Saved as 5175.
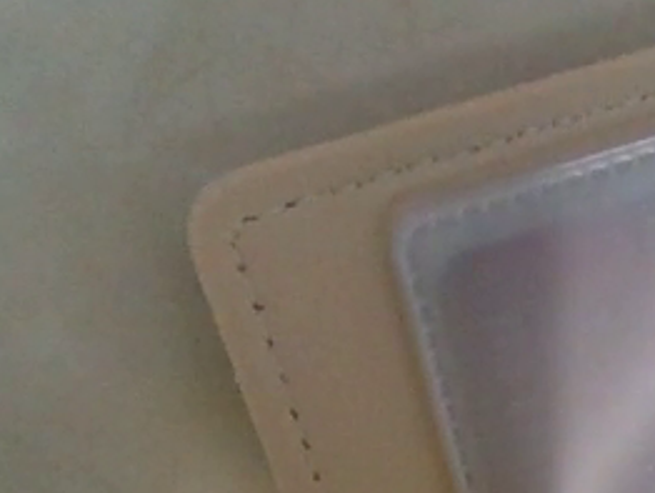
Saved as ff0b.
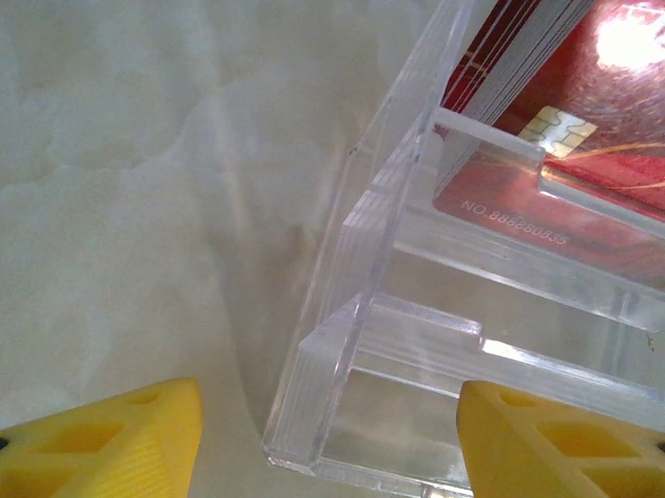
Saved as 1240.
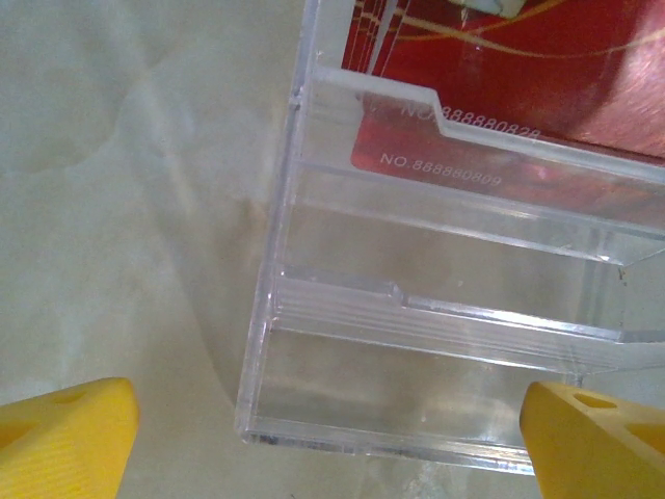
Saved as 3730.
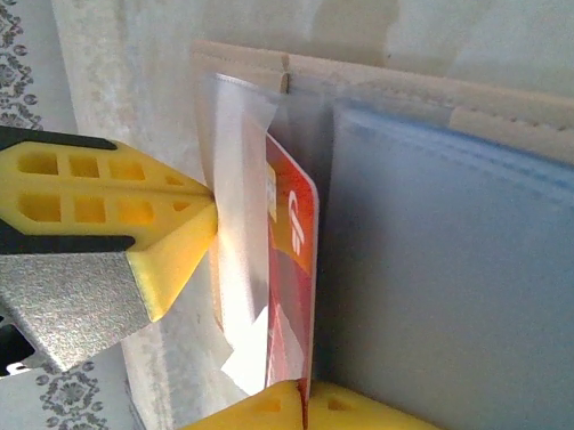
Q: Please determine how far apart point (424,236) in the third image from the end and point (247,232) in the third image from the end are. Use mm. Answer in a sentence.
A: The distance of point (424,236) in the third image from the end from point (247,232) in the third image from the end is about 53mm.
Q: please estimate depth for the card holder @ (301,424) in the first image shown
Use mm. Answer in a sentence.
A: As far as I can tell, the card holder @ (301,424) in the first image shown is 81mm from the camera.
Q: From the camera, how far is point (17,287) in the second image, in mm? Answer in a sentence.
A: As far as I can tell, point (17,287) in the second image is 107mm from the camera.
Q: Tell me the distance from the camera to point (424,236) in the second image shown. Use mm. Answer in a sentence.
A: The estimated depth of point (424,236) in the second image shown from the camera is 125mm.
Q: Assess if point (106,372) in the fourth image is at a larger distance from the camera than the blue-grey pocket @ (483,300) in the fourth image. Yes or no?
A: Yes
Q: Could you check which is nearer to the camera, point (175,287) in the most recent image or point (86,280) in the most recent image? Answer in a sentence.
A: Out of point (175,287) in the most recent image and point (86,280) in the most recent image, closest to the camera is point (86,280) in the most recent image.
